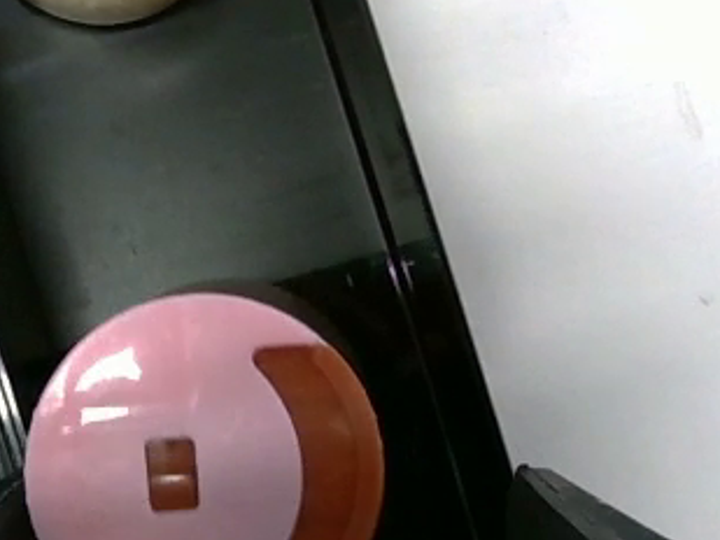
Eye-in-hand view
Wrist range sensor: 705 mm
### From this vantage point, how far off is the point at pixel (199, 501)?
Estimated at 4.5 inches.

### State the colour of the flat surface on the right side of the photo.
White or light grey

### what's the real distance the spot at (236, 231) to the spot at (234, 268)
Close to 0.4 inches.

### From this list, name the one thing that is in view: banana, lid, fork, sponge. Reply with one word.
Lid

### What distance separates the spot at (236, 231) from the camera?
8.8 inches.

### The spot at (516, 122) to the point at pixel (199, 501), how far?
Somewhere around 6.0 inches.

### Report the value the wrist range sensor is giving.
The wrist range sensor reads 705 mm.

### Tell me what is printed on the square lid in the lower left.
The lid is round, not square.

